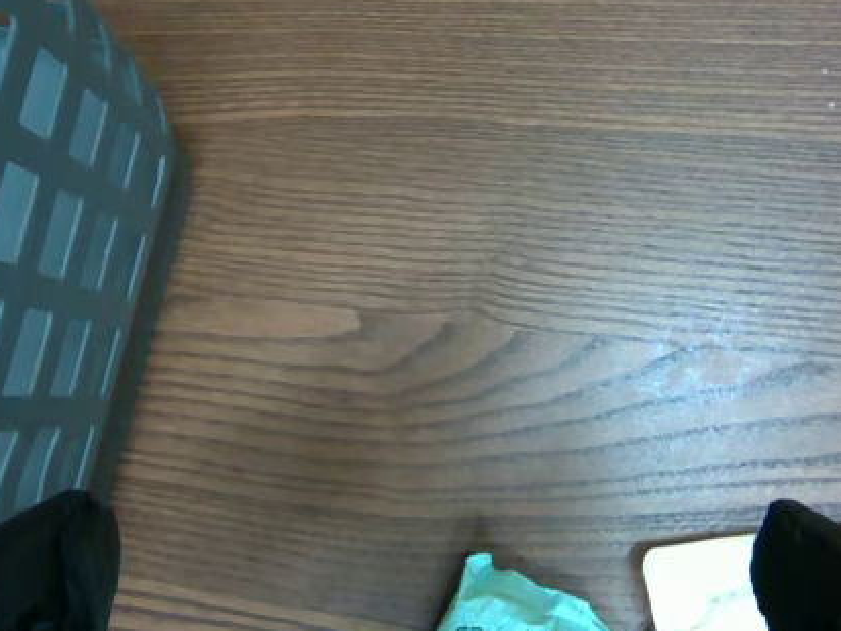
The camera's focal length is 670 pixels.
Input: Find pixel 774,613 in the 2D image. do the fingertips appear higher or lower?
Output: higher
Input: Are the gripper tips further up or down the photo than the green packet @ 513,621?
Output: up
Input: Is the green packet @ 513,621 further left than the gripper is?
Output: no
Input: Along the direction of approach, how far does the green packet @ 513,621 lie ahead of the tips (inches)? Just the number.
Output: 3.5
